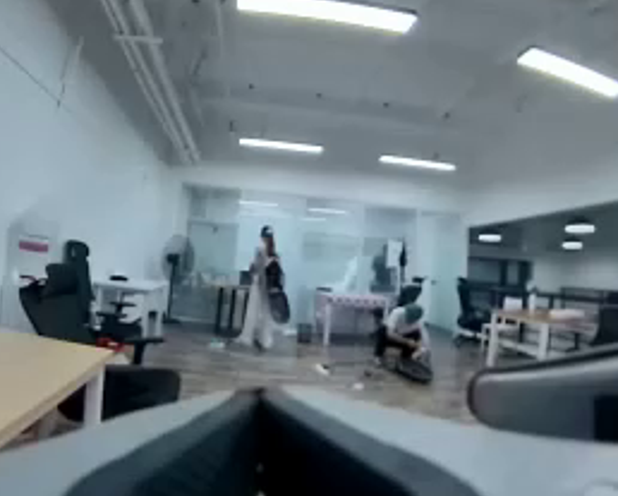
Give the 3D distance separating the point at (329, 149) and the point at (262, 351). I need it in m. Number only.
3.09
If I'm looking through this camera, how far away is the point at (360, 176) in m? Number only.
5.53
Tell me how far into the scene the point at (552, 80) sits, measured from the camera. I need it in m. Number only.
3.97
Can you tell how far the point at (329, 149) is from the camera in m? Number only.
5.44
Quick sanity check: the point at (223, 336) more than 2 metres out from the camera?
Yes.
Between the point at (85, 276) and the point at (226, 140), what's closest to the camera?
point at (85, 276)
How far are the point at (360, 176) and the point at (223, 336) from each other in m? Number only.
3.10
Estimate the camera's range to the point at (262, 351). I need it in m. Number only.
4.40
